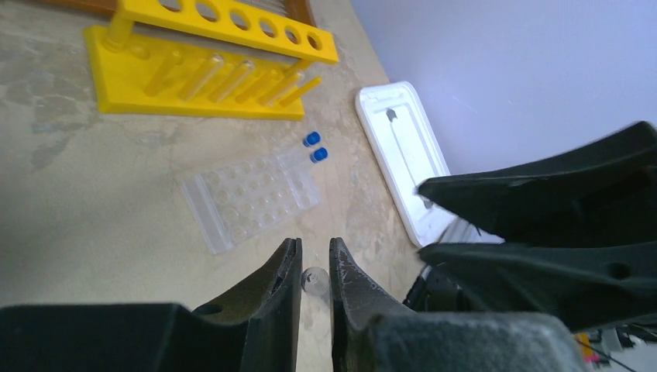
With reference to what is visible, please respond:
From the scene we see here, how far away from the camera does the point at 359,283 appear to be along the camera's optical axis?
92 millimetres

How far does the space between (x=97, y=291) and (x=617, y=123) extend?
0.736 meters

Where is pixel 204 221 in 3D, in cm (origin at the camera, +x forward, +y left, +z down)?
(31.5, 12.2, 3.0)

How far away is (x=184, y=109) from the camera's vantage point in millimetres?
330

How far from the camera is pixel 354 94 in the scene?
56.6 cm

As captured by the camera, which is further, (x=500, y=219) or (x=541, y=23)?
(x=541, y=23)

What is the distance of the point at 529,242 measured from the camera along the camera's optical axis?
20.8cm

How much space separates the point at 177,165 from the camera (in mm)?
321

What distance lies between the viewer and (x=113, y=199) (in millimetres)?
275

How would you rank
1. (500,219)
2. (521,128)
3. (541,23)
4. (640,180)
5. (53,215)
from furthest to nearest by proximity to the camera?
(521,128)
(541,23)
(53,215)
(500,219)
(640,180)

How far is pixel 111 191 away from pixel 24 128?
72mm

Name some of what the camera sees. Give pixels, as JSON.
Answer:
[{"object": "clear well plate", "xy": [249, 198]}, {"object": "small clear tube", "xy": [314, 279]}]

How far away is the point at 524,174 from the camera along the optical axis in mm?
186

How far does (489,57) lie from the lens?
600 millimetres

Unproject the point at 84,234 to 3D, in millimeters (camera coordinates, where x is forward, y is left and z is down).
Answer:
(255, 192, 35)

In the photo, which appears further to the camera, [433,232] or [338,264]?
[433,232]

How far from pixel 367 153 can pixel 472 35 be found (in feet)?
0.977

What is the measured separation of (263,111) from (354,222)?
19.9 cm
